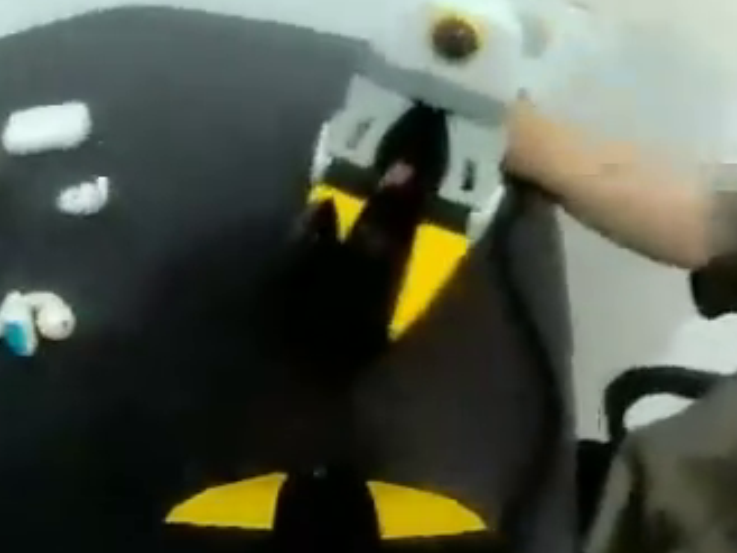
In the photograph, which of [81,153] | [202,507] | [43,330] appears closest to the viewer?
[202,507]

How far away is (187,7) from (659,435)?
922 millimetres

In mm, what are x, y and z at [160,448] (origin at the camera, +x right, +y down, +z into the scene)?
(-60, 52, 124)

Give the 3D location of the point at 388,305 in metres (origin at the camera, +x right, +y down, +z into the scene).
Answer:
(0.007, 0.010, 0.169)

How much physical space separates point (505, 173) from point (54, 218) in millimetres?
295

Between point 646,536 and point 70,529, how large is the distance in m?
0.35

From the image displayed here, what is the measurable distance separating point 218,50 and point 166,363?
1.434ft

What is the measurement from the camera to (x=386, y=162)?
0.741 ft

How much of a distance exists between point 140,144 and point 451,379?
0.753 feet

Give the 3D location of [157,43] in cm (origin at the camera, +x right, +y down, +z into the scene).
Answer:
(-24.1, -27.2, 46.6)

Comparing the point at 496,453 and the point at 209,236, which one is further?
the point at 209,236

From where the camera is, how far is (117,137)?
0.874 ft

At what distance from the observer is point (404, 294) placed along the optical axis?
17.6cm

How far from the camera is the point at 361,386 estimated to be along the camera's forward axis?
16.1cm

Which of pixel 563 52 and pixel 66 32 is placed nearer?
pixel 66 32

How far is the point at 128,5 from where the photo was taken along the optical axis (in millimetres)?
678

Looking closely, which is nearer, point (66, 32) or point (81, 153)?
point (81, 153)

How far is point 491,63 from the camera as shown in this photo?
208 mm

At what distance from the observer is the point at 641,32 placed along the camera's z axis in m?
0.56

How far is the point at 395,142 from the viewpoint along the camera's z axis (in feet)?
0.77

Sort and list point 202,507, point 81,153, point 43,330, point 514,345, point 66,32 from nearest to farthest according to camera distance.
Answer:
point 202,507 → point 43,330 → point 514,345 → point 81,153 → point 66,32

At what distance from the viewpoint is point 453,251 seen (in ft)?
0.62

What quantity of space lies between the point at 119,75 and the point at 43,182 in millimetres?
205
